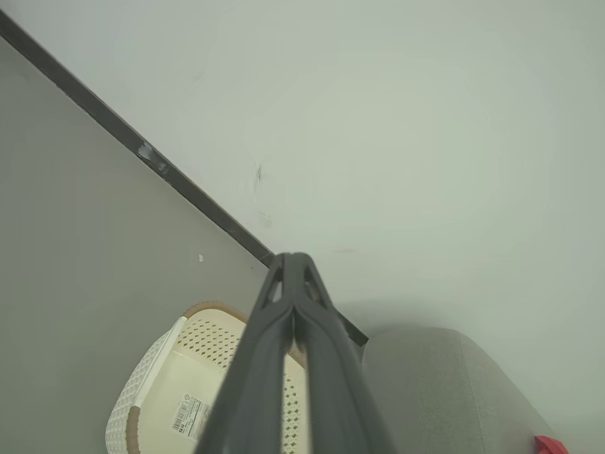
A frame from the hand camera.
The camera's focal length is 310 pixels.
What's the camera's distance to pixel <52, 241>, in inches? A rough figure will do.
Somewhere near 17 in.
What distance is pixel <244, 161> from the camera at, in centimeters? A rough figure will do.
Roughly 60 cm from the viewpoint.
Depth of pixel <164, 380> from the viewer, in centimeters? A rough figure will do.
47 cm or so.
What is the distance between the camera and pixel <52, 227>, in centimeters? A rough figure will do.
Close to 45 cm.
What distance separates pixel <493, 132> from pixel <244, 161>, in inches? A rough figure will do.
approx 17 in
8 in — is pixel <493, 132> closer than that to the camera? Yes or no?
No.
